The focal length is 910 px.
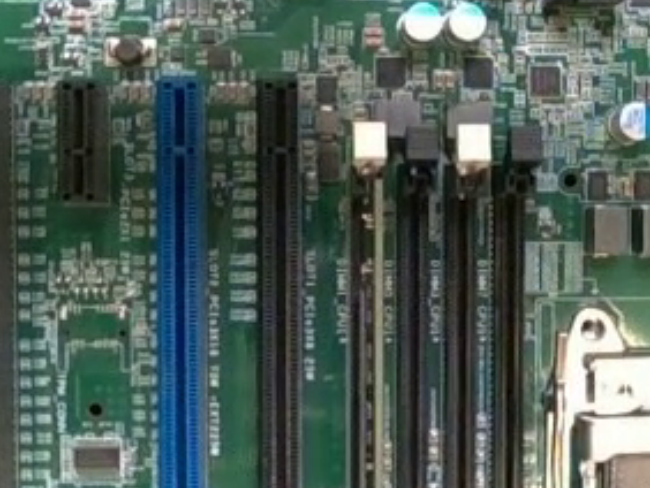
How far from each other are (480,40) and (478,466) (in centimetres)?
9.2

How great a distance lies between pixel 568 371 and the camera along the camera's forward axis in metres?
0.197

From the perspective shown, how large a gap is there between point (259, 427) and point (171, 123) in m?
0.067

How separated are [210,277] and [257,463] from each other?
0.137ft

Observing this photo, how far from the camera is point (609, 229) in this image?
0.193m

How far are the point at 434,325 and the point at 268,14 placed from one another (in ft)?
0.249

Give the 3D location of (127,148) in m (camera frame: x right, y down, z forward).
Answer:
(-0.042, -0.021, 0.194)

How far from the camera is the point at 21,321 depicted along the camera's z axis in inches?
7.66

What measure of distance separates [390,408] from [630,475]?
0.178ft

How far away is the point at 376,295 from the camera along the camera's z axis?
0.639 feet

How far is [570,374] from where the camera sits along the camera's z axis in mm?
197

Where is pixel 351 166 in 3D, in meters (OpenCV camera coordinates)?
(0.006, -0.017, 0.194)

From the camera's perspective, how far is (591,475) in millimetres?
197

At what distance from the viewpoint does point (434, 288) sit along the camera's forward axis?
7.71 inches

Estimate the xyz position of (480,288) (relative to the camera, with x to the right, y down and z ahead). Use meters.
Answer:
(0.034, 0.010, 0.196)

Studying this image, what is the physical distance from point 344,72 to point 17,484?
113mm

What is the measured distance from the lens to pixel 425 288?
196mm

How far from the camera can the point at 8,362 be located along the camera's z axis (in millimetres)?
193
